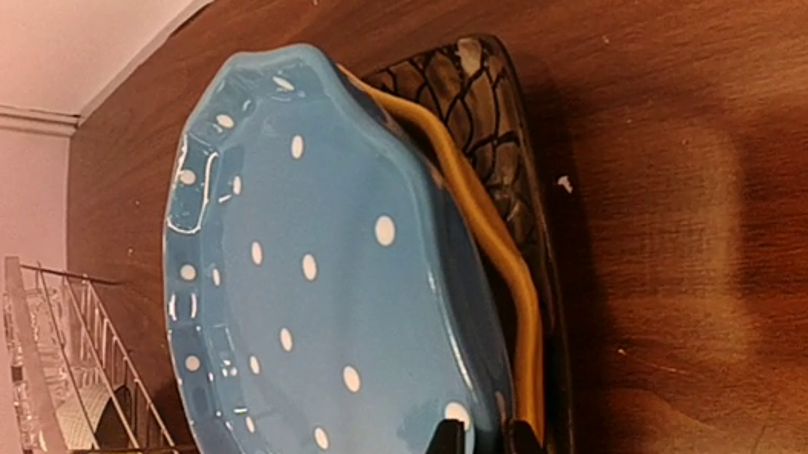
1. Estimate the left/right move needed to align the gripper with the blue dotted plate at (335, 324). Use cm.
left by 4.4
2. Is the gripper going to be short of the blue dotted plate even after moving 8.9 cm in the direction it points?
No
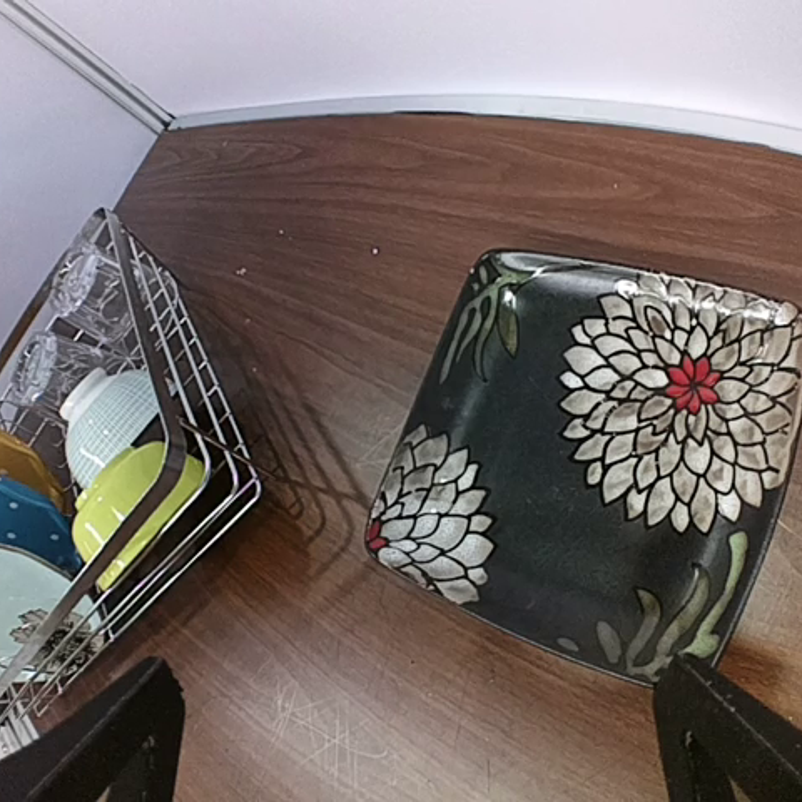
3. Estimate the left/right move needed to align the gripper with the lime-green bowl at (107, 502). Use cm.
left by 18.1
4. Is the gripper going to be short of the lime-green bowl even after moving 30 cm in the direction it points?
No
